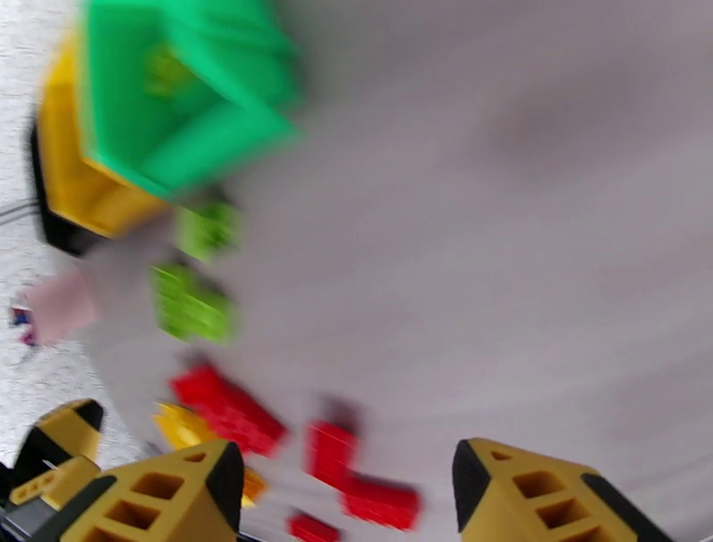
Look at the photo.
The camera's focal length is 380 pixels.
Pixel (179, 364) is how far from the camera?
A) 9.2 in
B) 6.1 in
C) 14.1 in
C) 14.1 in

Please compare the green bin at (177, 98) and pixel (376, 46) and say which is nearer to the camera.
A) pixel (376, 46)
B) the green bin at (177, 98)
A) pixel (376, 46)

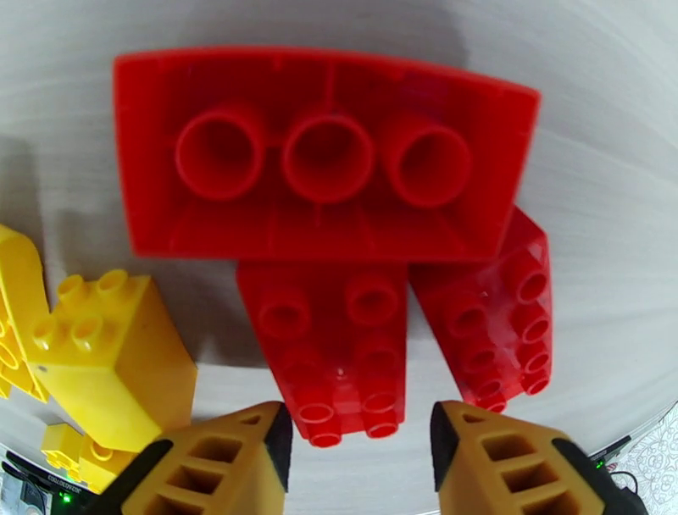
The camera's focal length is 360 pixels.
Pixel (82, 269) is how far from the camera?
A) 4.4 in
B) 1.8 in
C) 6.8 in
D) 2.8 in
D) 2.8 in

Please compare the larger red lego at (323, 157) and pixel (210, 307) and say which is nearer to the camera.
A) the larger red lego at (323, 157)
B) pixel (210, 307)
A) the larger red lego at (323, 157)

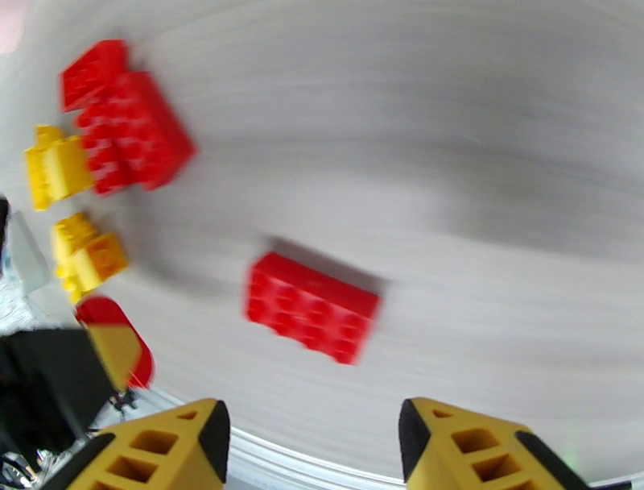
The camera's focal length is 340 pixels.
The flat red lego at (312, 306) is how far from the camera?
A) 8.5 in
B) 4.2 in
C) 6.0 in
C) 6.0 in

Please compare pixel (476, 72) and pixel (359, 322) and say which is nearer to the camera.
A) pixel (476, 72)
B) pixel (359, 322)
A) pixel (476, 72)

